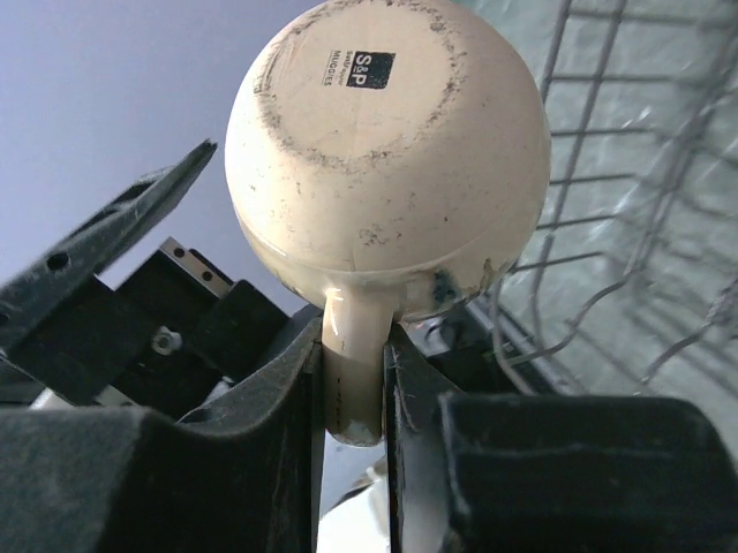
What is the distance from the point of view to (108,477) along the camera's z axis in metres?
0.03

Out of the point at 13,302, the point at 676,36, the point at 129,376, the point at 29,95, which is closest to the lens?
the point at 13,302

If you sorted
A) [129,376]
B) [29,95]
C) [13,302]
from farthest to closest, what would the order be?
[29,95], [129,376], [13,302]

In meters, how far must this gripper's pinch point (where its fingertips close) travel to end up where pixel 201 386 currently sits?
0.13

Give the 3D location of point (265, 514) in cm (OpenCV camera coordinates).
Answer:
(-1.6, 3.4, 6.4)

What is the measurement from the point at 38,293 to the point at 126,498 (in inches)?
8.11

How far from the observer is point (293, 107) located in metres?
0.12

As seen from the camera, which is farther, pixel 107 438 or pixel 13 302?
pixel 13 302

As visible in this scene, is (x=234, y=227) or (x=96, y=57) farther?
(x=234, y=227)

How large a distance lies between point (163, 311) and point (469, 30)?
7.73 inches

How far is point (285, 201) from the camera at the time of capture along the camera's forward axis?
0.11 metres

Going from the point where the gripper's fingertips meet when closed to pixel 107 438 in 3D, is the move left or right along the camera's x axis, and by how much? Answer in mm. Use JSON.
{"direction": "left", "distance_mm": 16}

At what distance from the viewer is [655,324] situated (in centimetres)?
30.0

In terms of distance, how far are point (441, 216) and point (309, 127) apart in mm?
40

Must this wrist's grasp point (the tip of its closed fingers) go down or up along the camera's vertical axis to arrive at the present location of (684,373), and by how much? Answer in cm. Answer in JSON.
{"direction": "down", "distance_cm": 4.7}

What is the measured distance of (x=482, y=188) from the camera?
111 mm

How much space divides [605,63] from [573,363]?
229mm

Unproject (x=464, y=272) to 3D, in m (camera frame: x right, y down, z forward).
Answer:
(0.023, 0.000, 0.120)

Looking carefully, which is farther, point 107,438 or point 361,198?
point 361,198

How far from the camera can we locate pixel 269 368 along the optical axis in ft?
0.32

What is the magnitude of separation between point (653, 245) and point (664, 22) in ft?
0.44

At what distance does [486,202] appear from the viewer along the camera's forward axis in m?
0.11

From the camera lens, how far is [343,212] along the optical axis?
0.11m

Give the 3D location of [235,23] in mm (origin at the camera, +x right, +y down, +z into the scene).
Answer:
(-150, -264, 475)

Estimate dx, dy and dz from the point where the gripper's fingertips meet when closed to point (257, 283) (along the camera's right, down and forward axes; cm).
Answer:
(-17.2, -0.1, 51.3)

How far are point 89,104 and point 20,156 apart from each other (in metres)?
0.09

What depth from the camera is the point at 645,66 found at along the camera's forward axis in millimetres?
278
